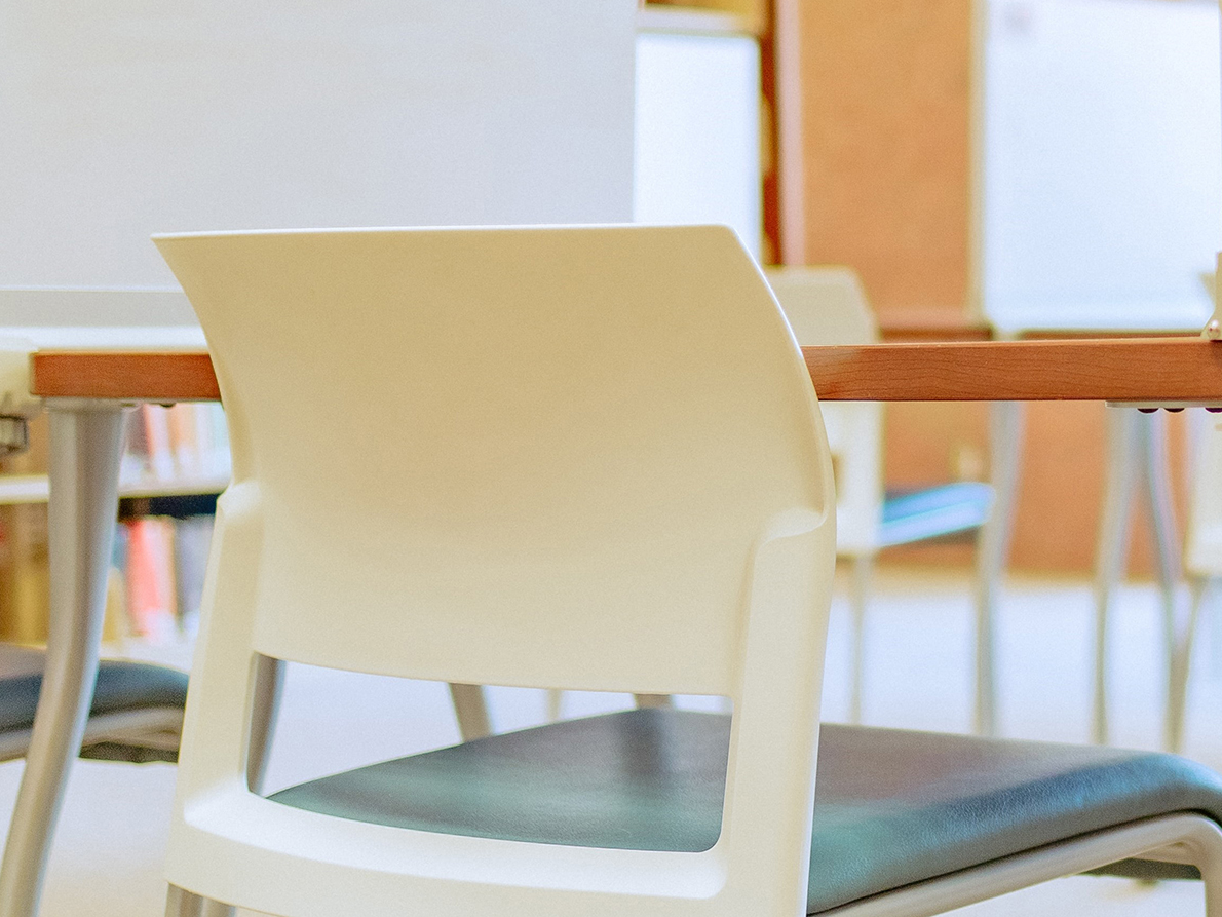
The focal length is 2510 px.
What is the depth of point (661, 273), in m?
2.036
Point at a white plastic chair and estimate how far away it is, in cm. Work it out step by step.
Pixel: (866, 454)
Opposite edges: (816, 266), (977, 654)
Apparent size = √((977 − 816)² + (654 − 266)²) = 420 px
Real size ≈ 68.6 cm
Distance = focal length × real size / apparent size = 2510 × 68.6 / 420 = 410.0 cm
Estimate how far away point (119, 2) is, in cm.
263.6
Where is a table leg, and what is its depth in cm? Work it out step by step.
Pixel: (993, 552)
Opposite edges: (981, 733), (1006, 400)
Apparent size = √((1006 − 981)² + (733 − 400)²) = 334 px
Real size ≈ 52.0 cm
Distance = focal length × real size / apparent size = 2510 × 52.0 / 334 = 390.8 cm
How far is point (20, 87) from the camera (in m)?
2.618
